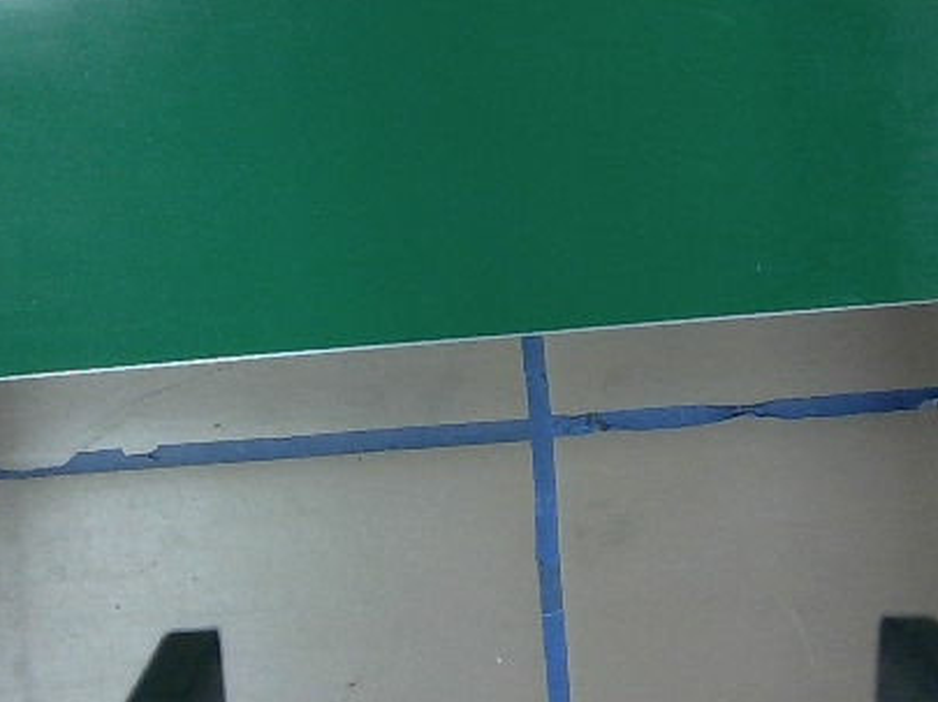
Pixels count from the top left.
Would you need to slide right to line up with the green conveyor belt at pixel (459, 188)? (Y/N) N
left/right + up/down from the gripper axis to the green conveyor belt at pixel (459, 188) left 0.014 m / up 0.061 m
